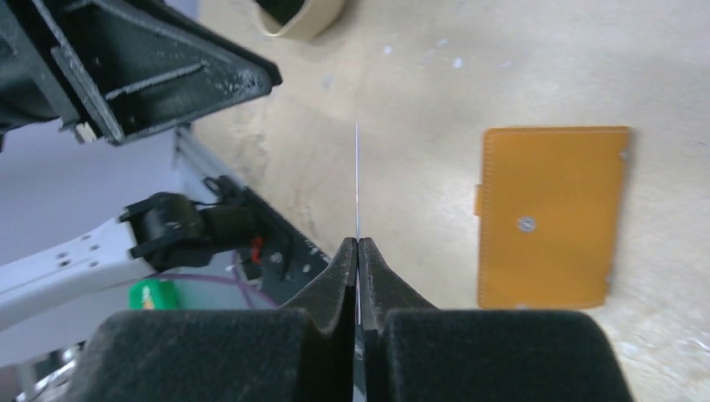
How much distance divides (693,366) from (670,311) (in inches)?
1.21

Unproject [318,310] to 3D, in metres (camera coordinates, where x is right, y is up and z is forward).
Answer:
(-0.009, -0.022, 0.076)

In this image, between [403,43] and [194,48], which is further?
[403,43]

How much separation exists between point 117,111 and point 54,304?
320 millimetres

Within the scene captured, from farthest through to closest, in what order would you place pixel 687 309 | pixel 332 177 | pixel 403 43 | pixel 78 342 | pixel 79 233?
pixel 78 342 → pixel 79 233 → pixel 332 177 → pixel 403 43 → pixel 687 309

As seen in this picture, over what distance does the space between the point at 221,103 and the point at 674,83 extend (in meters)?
0.23

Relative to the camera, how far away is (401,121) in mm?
312

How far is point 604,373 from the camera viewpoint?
30 millimetres

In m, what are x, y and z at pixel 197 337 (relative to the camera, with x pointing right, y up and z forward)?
(-0.015, -0.012, 0.032)

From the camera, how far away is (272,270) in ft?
1.61

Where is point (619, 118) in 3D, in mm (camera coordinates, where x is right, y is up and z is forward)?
(146, 50, 203)

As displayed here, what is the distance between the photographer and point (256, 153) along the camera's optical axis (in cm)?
49.3

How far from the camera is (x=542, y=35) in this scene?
0.738 ft

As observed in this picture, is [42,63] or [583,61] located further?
[583,61]

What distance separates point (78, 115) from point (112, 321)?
0.636 ft

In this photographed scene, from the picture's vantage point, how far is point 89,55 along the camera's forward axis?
0.17 metres

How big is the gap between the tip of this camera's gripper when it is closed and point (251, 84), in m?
0.10

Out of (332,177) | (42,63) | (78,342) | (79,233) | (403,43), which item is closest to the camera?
(42,63)

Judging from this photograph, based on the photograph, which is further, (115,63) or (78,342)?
(78,342)

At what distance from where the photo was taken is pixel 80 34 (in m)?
0.17

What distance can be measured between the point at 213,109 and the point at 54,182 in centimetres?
56.8

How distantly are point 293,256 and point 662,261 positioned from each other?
364mm

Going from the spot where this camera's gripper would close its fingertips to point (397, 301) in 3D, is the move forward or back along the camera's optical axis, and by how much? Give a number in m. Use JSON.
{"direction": "back", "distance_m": 0.068}

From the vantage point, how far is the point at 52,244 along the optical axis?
24.09 inches

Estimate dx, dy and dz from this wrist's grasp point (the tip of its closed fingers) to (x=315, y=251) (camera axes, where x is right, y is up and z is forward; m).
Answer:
(-0.053, -0.037, 0.277)

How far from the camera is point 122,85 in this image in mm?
182

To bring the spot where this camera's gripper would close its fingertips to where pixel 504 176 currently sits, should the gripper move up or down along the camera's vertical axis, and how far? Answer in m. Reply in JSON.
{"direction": "up", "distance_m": 0.032}
